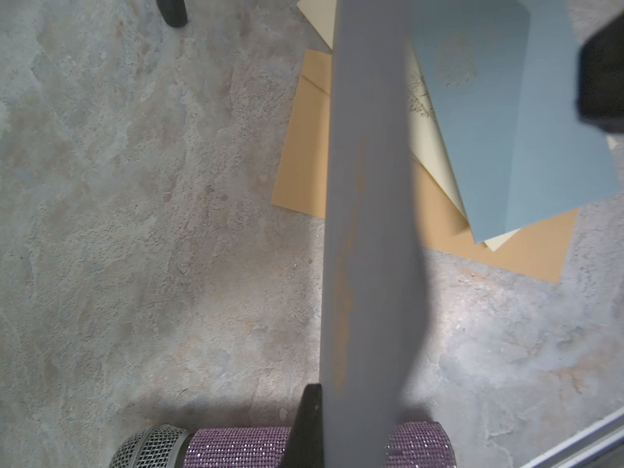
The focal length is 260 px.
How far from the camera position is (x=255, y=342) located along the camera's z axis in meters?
0.200

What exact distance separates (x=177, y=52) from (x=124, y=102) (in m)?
0.053

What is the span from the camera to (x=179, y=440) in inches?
7.02

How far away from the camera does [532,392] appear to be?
0.180 meters

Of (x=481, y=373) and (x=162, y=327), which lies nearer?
(x=481, y=373)

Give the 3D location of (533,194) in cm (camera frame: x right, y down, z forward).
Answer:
(15.6, -2.6, 17.7)

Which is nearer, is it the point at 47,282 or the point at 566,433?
the point at 566,433

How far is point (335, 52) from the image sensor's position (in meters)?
0.189

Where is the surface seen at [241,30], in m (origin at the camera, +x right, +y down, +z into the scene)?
(-0.050, -0.138, 0.199)

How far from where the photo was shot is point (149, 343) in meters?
0.209

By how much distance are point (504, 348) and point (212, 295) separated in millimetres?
221

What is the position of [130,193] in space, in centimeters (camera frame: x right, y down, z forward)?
(-13.8, -2.9, 21.0)

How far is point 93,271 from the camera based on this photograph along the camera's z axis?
0.213m

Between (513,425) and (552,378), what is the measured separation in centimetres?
4.4

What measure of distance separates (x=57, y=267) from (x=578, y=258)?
39.2cm

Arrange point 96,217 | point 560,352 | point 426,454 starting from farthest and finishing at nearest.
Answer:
point 96,217 > point 560,352 > point 426,454

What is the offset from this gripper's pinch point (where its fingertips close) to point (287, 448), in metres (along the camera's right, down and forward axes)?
(-0.011, -0.004, -0.029)

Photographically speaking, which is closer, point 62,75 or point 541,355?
point 541,355

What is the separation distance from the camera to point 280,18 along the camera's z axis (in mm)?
196

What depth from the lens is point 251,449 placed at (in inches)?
6.54

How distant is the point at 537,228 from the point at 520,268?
2.9 cm

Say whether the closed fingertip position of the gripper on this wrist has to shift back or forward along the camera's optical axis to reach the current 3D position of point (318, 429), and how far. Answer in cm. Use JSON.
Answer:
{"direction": "back", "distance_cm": 2.3}

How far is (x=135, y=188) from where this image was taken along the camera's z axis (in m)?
0.209

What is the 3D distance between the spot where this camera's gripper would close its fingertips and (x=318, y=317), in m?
0.103

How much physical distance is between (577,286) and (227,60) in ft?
0.972

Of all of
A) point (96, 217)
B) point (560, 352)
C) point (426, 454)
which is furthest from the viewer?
point (96, 217)

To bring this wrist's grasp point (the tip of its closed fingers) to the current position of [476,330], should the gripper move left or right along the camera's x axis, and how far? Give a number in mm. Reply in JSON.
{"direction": "right", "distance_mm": 117}
